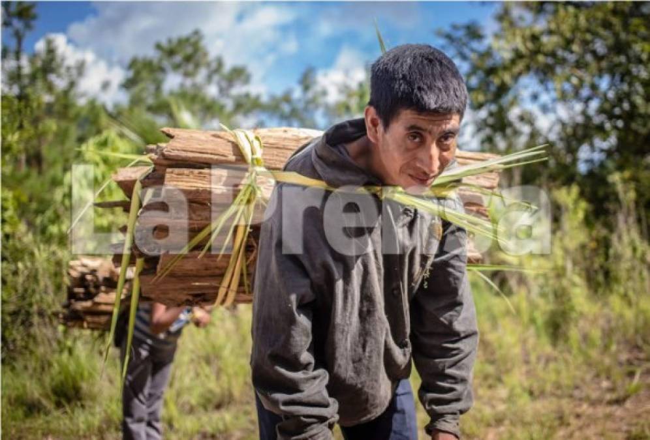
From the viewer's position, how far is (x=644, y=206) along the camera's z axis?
7.09 metres

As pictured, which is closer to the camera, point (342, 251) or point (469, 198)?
point (342, 251)

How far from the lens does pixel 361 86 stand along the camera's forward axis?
7262 millimetres

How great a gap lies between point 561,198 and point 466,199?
3.56m

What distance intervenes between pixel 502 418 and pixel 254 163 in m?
2.50

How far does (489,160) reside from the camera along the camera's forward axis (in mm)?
2197

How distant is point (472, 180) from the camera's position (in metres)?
2.25

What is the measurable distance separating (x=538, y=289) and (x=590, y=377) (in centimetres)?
125

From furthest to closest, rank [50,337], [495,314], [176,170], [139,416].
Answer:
1. [495,314]
2. [50,337]
3. [139,416]
4. [176,170]

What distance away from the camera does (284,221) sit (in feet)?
5.16

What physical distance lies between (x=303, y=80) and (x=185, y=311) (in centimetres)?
2428

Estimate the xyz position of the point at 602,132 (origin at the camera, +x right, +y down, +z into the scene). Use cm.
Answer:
(311, -98, 698)

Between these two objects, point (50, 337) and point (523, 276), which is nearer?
point (50, 337)

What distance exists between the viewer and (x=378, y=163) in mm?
1700

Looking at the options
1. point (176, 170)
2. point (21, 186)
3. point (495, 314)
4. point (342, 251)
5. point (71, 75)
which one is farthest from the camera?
point (71, 75)

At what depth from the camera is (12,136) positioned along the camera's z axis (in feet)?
14.3

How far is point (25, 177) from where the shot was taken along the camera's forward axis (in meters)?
9.46

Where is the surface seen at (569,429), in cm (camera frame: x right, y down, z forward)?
(138, 119, 351)

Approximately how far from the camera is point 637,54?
6.62 metres

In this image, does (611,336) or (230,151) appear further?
(611,336)

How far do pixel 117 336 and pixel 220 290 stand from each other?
1.34m

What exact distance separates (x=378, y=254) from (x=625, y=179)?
232 inches

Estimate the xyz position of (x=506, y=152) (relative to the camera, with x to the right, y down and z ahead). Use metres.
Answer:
(2.21, -0.83, 7.56)
